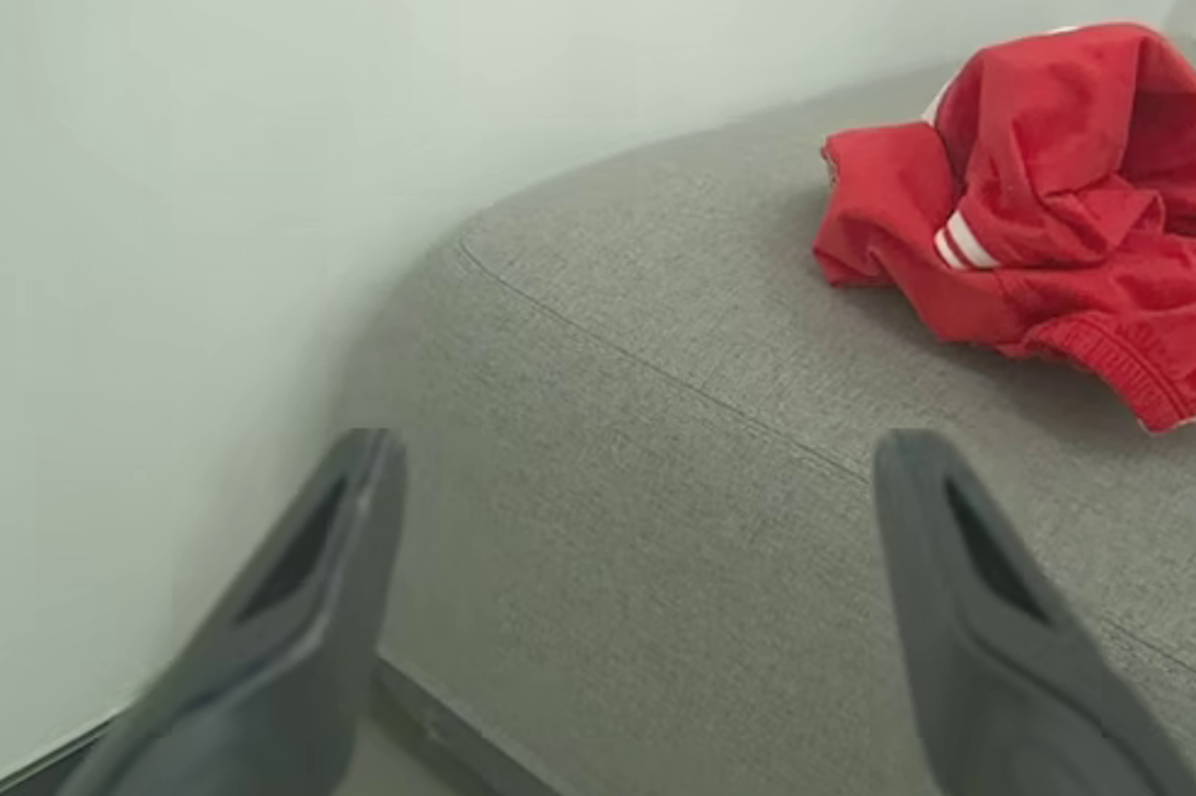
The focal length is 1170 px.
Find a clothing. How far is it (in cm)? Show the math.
Position in the image: (1061, 209)
Endpoints: (1038, 355), (1173, 47)
Size in pixels = √((1173 - 1038)² + (355 - 47)²) = 336 px
Real size ≈ 13.1 cm
Distance = focal length · real size / size in pixels = 1170 · 13.1 / 336 = 45.6 cm
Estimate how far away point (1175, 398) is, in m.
0.420
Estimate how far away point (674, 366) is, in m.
0.484
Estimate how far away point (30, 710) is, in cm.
61.0
